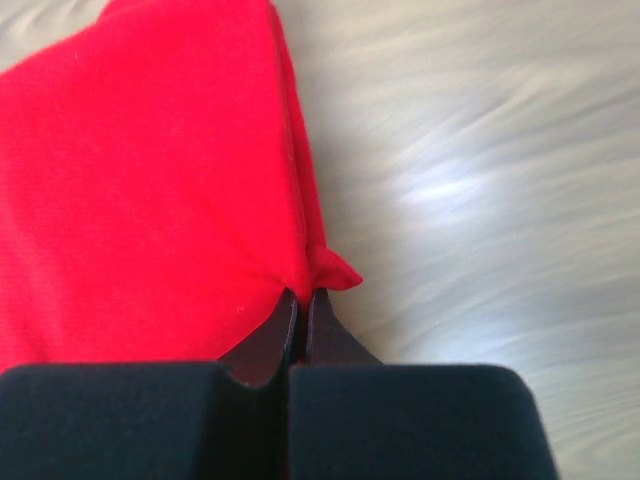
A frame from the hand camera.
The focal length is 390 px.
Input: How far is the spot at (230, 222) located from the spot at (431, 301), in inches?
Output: 3.7 in.
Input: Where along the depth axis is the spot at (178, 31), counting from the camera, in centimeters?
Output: 15.3 cm.
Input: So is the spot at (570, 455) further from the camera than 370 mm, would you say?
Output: No.
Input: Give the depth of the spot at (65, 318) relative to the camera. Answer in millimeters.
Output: 170 mm.
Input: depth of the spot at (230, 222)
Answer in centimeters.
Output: 15.7 cm.
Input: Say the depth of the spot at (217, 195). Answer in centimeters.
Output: 15.7 cm.
